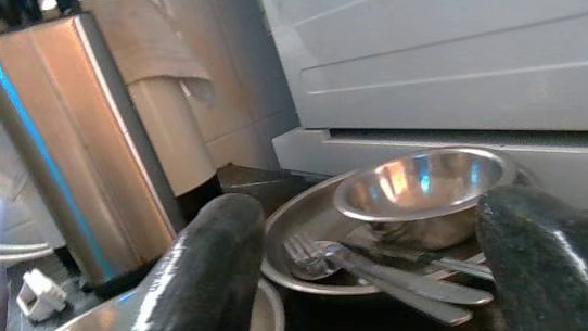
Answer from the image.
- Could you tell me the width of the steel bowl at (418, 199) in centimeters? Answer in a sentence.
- In reality, the steel bowl at (418, 199) is 10.4 centimeters wide.
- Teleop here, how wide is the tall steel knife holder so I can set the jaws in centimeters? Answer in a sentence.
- The tall steel knife holder is approximately 10.2 centimeters in width.
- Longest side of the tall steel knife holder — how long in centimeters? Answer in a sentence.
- The real-world length of the tall steel knife holder comes to approximately 21.8 centimeters.
